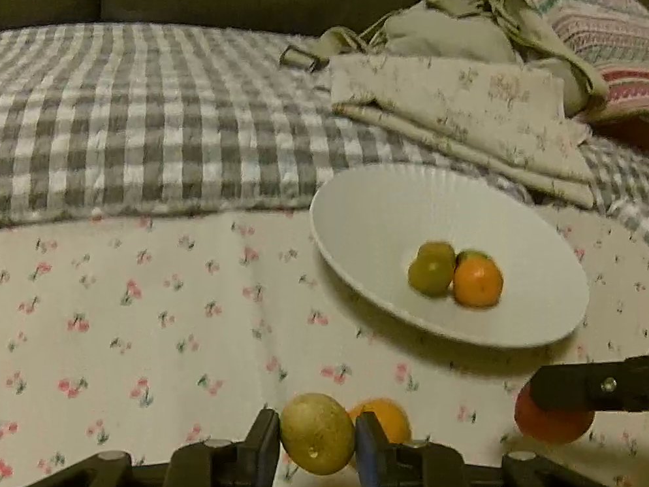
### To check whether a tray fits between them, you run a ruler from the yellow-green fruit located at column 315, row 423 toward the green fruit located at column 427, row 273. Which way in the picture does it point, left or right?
right

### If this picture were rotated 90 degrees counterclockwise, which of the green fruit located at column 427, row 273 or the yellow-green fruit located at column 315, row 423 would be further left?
the green fruit

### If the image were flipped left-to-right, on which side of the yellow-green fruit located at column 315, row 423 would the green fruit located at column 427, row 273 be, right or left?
left

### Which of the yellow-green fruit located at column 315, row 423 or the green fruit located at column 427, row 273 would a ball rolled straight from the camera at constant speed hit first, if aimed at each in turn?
the yellow-green fruit

